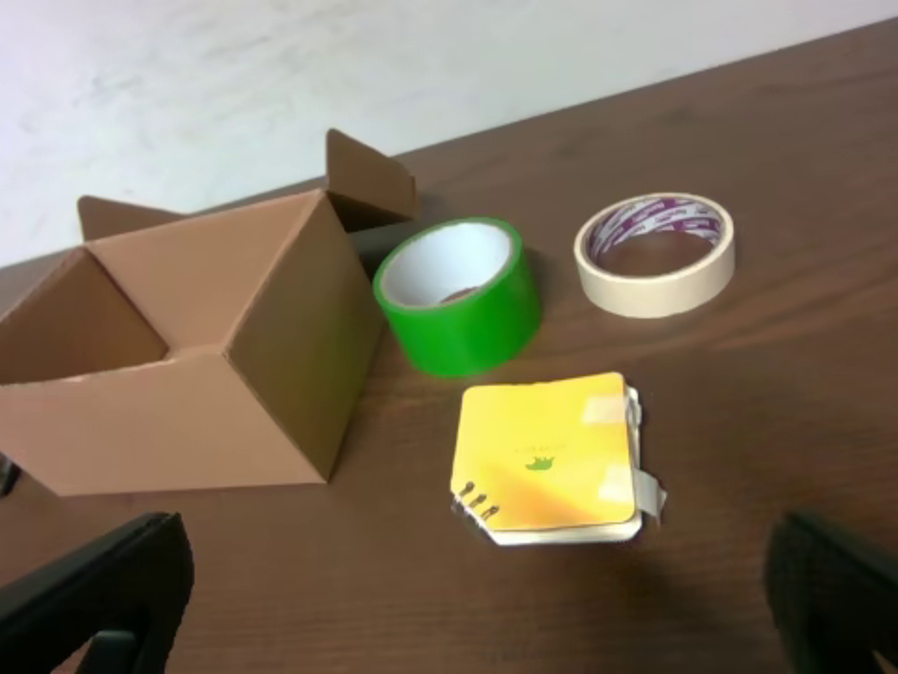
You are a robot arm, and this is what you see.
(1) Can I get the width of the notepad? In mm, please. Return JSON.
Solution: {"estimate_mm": 82}
